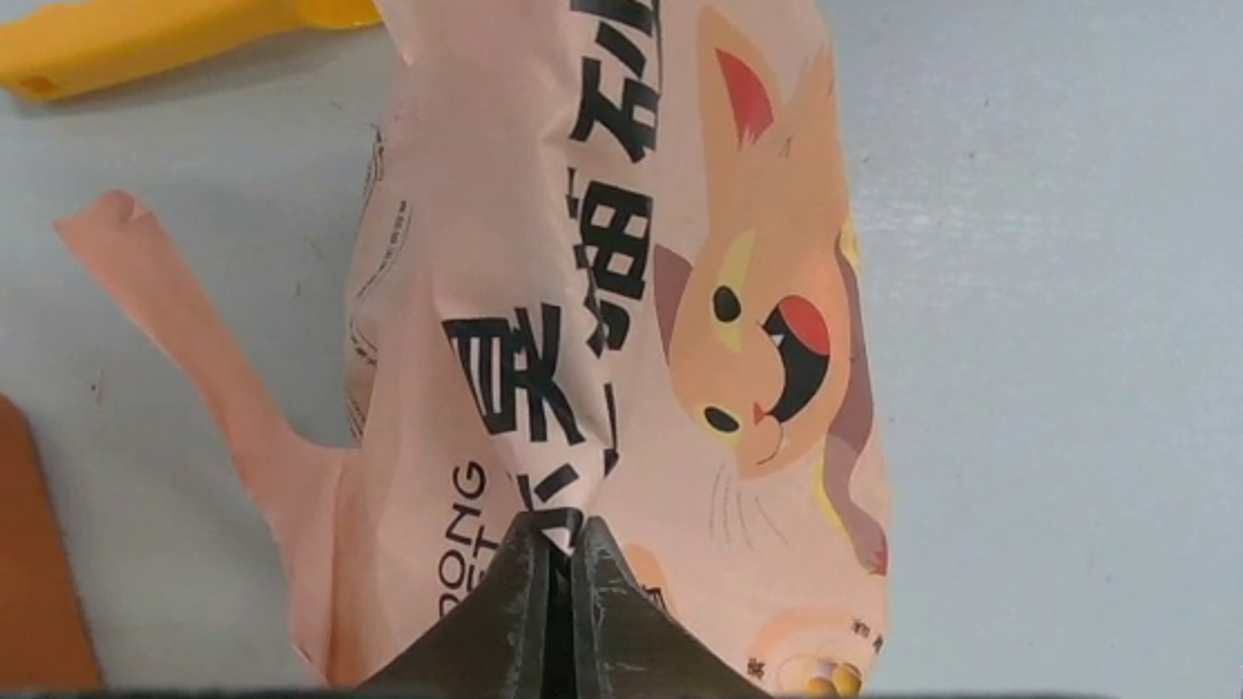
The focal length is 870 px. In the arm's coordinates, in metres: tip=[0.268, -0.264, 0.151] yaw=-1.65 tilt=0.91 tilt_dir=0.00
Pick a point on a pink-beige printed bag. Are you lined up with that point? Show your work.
Pink-beige printed bag: pixel (605, 313)
Going straight down, the gripper lands at: (611, 485)
Gap right in the picture: about 0.008 m
Gap up in the picture: about 0.035 m
Picture right, in the arm's axes = (cos(yaw), sin(yaw)) = (cos(-1.65), sin(-1.65)) = (-0.079, -0.997)
Picture up, in the arm's axes = (-sin(yaw), cos(yaw)) = (0.997, -0.079)
Move = gap right * picture right + gap up * picture up = 0.008 * (-0.079, -0.997) + 0.035 * (0.997, -0.079) = (0.034, -0.011) m
Goal = tip + move = (0.268, -0.264) + (0.034, -0.011) = (0.302, -0.275) m
Length of the move = sqrt(0.034^2 + (-0.011)^2) = 0.036 m
Lined up (within 0.02 m)? 0.036 >= 0.02, so no
